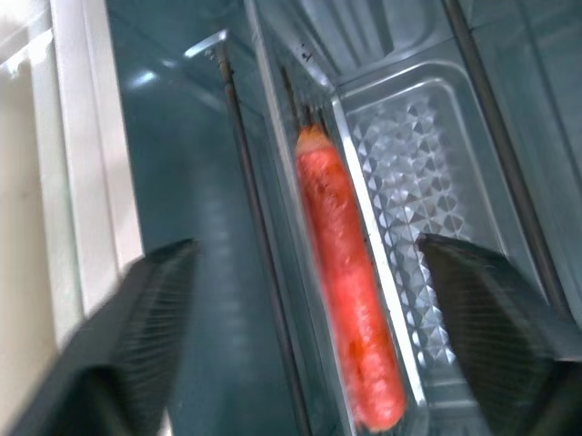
Input: Is the distance from the camera to the silvery ridged sausage tray at (428, 181) smaller than the distance from the camera to the spot at (472, 304)?
(A) No
(B) Yes
Output: (A) No
Input: Is the distance from the camera to the spot at (506, 386) smaller than the distance from the camera to the spot at (434, 116)?
(A) Yes
(B) No
Output: (A) Yes
Input: Is the distance from the camera to the spot at (428, 77) smaller than the distance from the camera to the spot at (510, 352)?
(A) Yes
(B) No
Output: (B) No
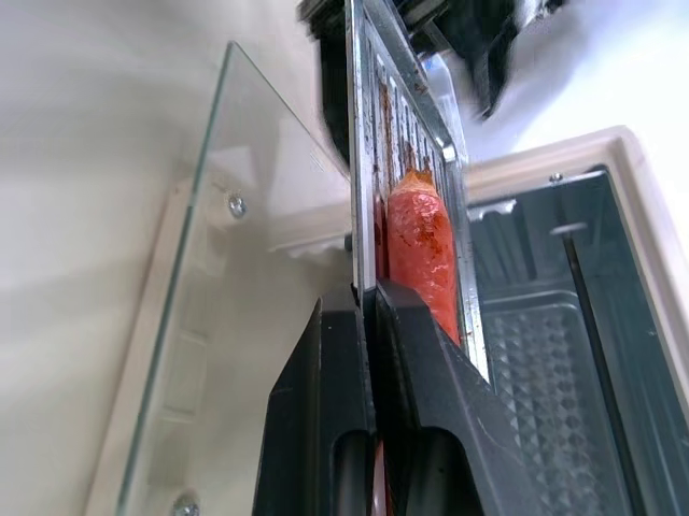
Input: Is the distance from the camera to the spot at (390, 355) smaller than the distance from the camera to the spot at (432, 300)?
(A) No
(B) Yes
Output: (B) Yes
Input: Is the distance from the camera to the spot at (98, 423) smaller than the distance from the camera to the spot at (587, 477)?
(A) Yes
(B) No
Output: (A) Yes
Input: Is the distance from the camera to the spot at (375, 36) smaller than the distance from the camera to the spot at (431, 231)?
(A) Yes
(B) No
Output: (B) No
